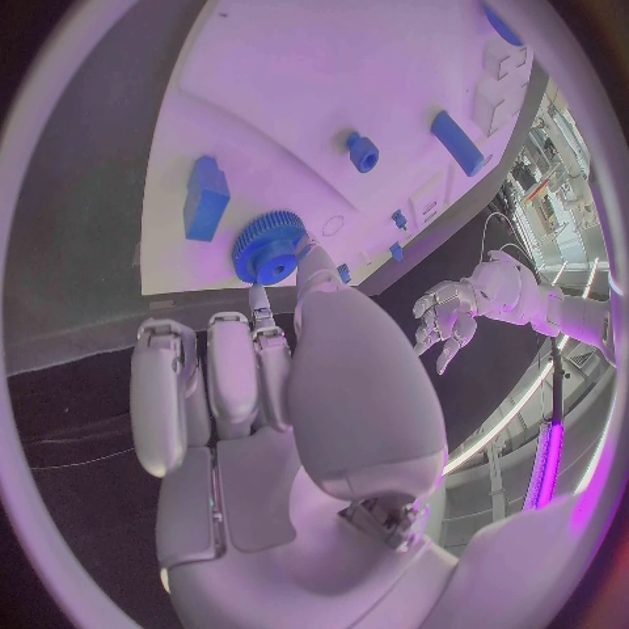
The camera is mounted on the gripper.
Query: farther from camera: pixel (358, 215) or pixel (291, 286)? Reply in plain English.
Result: It's pixel (291, 286).
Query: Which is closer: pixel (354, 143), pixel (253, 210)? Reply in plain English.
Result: Pixel (354, 143) sits closer.
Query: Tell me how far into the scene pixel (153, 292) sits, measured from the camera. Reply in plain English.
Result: Its depth is about 10.8 cm.
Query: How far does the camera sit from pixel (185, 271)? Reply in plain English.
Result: 11.4 cm or so.
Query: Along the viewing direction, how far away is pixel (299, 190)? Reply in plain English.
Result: It's 10.8 cm away.
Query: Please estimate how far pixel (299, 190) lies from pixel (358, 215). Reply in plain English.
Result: 8.4 cm
